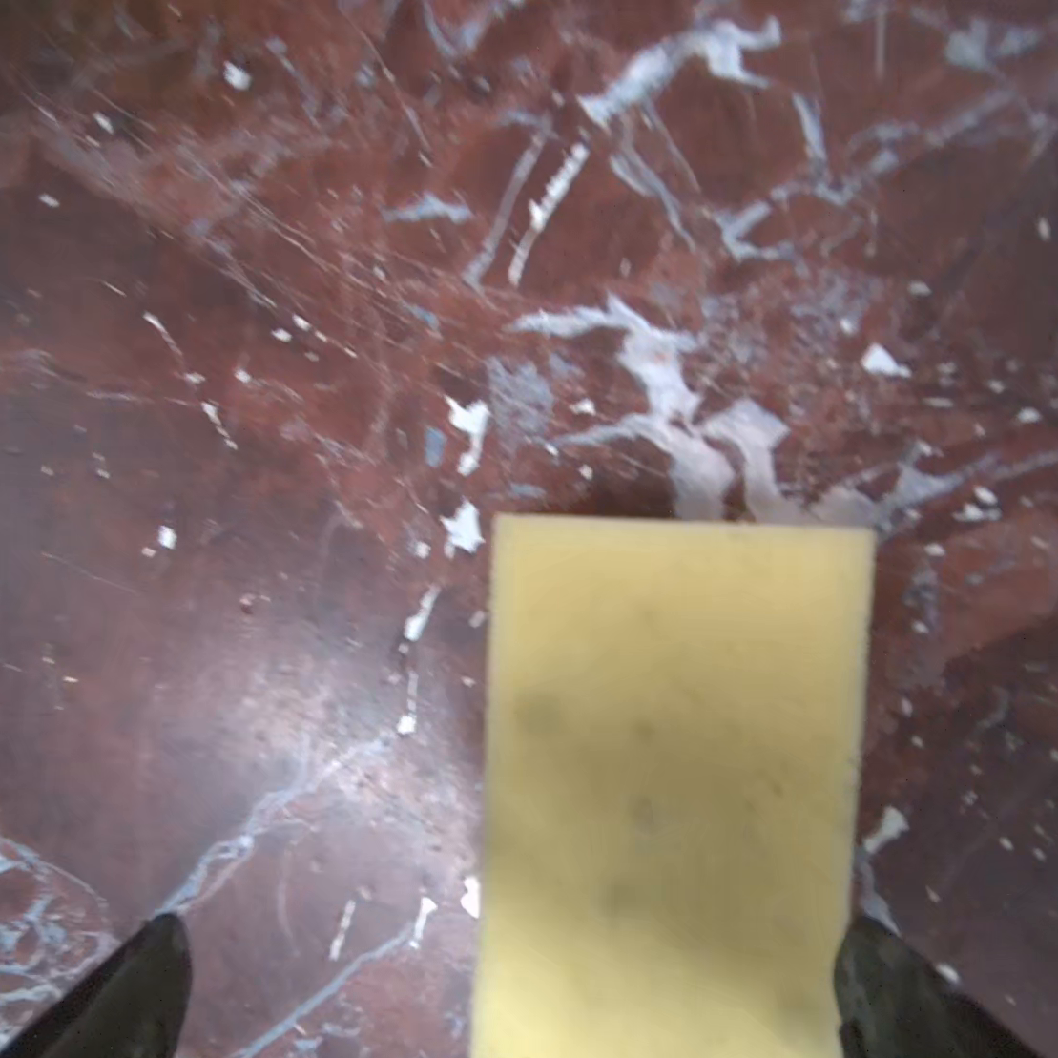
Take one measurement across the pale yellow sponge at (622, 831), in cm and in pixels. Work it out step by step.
Real span ≈ 6.9 cm
Opposite edges: (484, 826), (853, 842)
Apparent span = √((853 - 484)² + (842 - 826)²) = 369 px
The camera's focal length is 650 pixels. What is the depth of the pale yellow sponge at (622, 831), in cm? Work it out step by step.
Distance = focal length × real span / apparent span = 650 × 6.9 / 369 = 12.2 cm
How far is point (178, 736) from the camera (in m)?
0.17
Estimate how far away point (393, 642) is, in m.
0.16
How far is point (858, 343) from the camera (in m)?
0.13
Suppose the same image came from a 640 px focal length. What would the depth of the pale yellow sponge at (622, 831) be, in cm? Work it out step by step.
Distance = focal length × real span / apparent span = 640 × 6.9 / 369 = 12.0 cm
